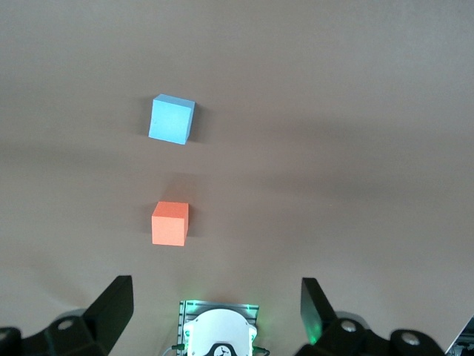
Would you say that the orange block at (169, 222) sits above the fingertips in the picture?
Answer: Yes.
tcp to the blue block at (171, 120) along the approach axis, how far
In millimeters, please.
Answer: Ignoring sideways offset, the blue block at (171, 120) is ahead of the fingertips along the gripper's pointing direction by 306 mm.
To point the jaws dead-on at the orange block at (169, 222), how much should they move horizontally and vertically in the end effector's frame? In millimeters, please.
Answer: Aligning the claw with the orange block at (169, 222) in the tool frame takes 115 mm to the left and 65 mm down.
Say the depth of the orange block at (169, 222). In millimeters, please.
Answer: The depth of the orange block at (169, 222) is 538 mm.
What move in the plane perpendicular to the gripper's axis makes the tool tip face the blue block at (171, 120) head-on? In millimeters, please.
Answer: The alignment correction needed for the blue block at (171, 120) in the gripper's own frame is 93 mm to the left and 118 mm up.
